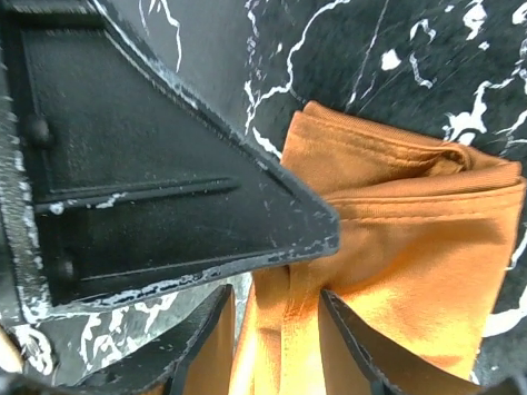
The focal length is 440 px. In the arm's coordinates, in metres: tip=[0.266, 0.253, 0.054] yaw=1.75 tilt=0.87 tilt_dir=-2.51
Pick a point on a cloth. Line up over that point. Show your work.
Cloth: at (429, 207)
Going straight down, the gripper lands at: (286, 295)
Gap right in the image ≈ 0.048 m
Gap up in the image ≈ 0.032 m
Image right, in the arm's axes = (cos(yaw), sin(yaw)) = (cos(1.75), sin(1.75)) = (-0.178, 0.984)
Image up, in the arm's axes = (-sin(yaw), cos(yaw)) = (-0.984, -0.178)
Move = gap right × image right + gap up × image up = 0.048 × (-0.178, 0.984) + 0.032 × (-0.984, -0.178) = (-0.040, 0.042) m
Goal = tip + move = (0.266, 0.253) + (-0.040, 0.042) = (0.226, 0.295) m
Length of the move = √((-0.040)² + 0.042²) = 0.058 m
Lined up to begin with (within 0.02 m)? 0.058 ≥ 0.02, so no
